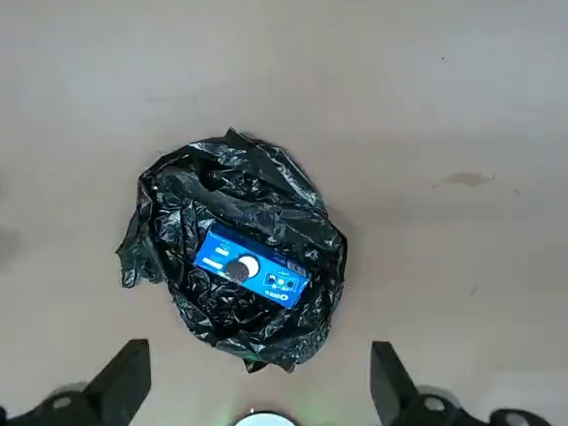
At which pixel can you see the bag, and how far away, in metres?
(233, 288), 0.643 metres

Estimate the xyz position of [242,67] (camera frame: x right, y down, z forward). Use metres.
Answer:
(-0.061, -0.214, 0.558)

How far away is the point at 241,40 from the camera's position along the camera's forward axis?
54.9 centimetres

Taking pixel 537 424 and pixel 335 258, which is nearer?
pixel 537 424

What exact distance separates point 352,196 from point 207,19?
1.115ft

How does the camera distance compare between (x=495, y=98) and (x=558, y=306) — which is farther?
(x=558, y=306)

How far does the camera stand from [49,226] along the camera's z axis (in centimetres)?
61.4

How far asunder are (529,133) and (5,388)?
3.391ft

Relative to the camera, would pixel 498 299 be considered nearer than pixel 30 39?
No

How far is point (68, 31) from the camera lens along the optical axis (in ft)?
1.770

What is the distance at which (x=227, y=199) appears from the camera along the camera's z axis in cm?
50.9

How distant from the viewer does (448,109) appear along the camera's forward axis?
582 millimetres

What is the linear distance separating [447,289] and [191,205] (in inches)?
18.40

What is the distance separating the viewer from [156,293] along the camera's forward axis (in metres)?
0.651

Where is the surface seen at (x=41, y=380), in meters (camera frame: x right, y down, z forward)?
(-0.461, 0.319, 0.694)

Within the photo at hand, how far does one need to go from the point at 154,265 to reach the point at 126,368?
0.531m

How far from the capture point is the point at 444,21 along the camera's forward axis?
549 mm

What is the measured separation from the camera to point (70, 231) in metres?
0.618
